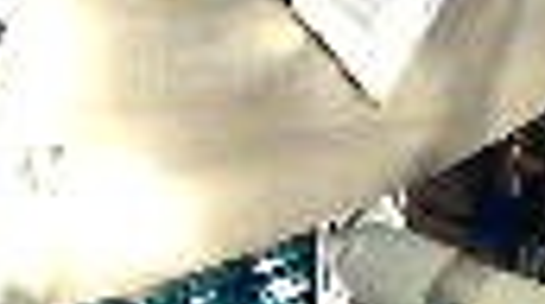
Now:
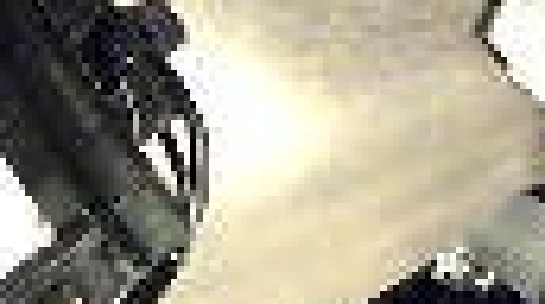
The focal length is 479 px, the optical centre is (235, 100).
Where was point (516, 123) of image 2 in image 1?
[343, 102]
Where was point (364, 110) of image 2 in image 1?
[152, 29]
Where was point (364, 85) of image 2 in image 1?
[149, 4]
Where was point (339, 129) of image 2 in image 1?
[126, 40]
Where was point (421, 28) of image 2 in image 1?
out of view
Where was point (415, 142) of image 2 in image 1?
[215, 82]
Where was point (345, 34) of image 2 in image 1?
out of view
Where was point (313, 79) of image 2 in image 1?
out of view
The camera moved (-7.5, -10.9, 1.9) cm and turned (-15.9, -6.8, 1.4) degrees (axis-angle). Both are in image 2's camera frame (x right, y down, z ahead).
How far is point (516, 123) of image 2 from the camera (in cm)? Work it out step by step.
Same point in image 1: (343, 102)
Lens distortion: too large to triangulate
Estimated depth ≈ 29.8 cm
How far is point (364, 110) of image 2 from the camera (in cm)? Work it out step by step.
Same point in image 1: (152, 29)
Lens distortion: small
With the camera's turn undone = (152, 29) rotated by (15.9, 6.8, -1.4) degrees = (202, -113)
Parallax in y = -113 - 110 = -223 px
Pixels from centre = -113 - 100 = -213 px
Depth = (focal length × move down - pixels from centre × move ahead) / parallax = (479 × (-10.9) - (-213) × 1.9) / (-223) = (-5221.1 - (-404.7)) / (-223) = -4816.4 / (-223) = 21.6 cm
